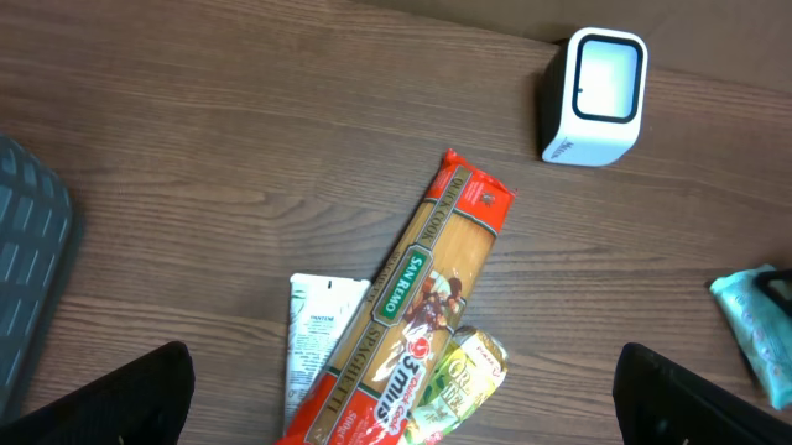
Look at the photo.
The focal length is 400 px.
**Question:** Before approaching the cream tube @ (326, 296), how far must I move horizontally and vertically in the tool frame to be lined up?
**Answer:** Left: 6.7 cm; down: 15.1 cm.

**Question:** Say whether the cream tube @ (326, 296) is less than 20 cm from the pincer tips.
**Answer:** Nope.

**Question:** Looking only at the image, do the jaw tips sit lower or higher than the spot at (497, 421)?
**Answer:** Higher.

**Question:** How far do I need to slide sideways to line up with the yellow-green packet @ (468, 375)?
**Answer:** Right: 6.0 cm.

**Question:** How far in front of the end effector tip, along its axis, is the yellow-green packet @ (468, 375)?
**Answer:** Approximately 17.9 cm.

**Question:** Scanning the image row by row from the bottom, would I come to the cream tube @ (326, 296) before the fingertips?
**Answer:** Nope.

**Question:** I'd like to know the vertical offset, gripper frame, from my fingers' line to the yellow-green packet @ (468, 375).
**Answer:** Down: 19.4 cm.

